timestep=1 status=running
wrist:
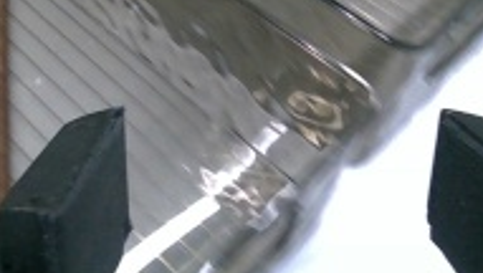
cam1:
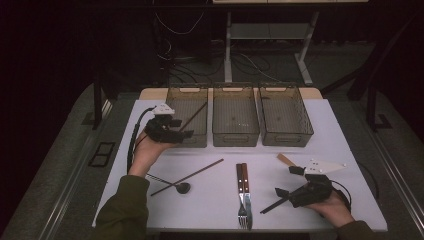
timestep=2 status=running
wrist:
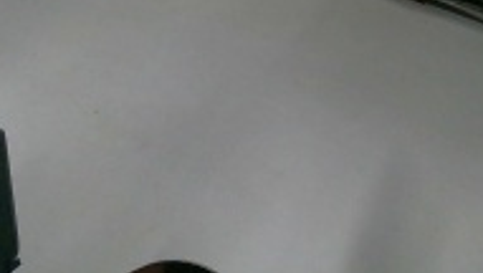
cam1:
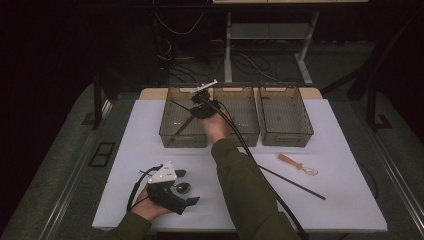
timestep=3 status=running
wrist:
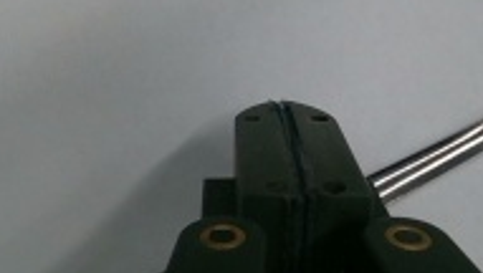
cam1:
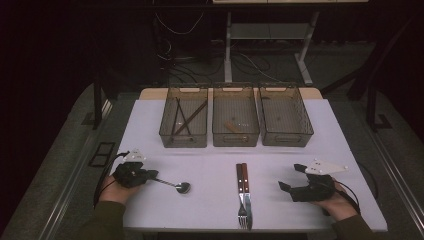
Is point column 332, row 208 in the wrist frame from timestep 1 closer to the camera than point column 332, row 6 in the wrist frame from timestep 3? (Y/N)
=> N
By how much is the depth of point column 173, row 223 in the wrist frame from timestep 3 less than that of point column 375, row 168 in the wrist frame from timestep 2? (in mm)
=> 49 mm
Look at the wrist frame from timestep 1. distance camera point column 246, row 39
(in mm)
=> 190 mm
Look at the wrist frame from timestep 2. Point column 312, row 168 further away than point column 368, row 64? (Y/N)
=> N
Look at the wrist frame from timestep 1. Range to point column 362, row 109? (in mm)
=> 160 mm
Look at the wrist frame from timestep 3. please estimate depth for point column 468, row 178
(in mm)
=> 121 mm
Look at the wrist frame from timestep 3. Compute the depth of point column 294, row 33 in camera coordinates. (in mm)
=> 129 mm
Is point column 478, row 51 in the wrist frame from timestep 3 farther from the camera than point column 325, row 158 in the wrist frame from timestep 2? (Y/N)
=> N
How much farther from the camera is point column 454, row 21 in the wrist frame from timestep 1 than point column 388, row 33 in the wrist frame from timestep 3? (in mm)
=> 50 mm
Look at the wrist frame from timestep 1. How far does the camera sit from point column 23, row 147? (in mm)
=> 227 mm
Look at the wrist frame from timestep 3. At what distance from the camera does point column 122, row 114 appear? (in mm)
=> 119 mm
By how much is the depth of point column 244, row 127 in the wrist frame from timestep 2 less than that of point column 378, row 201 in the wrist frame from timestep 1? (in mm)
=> 67 mm
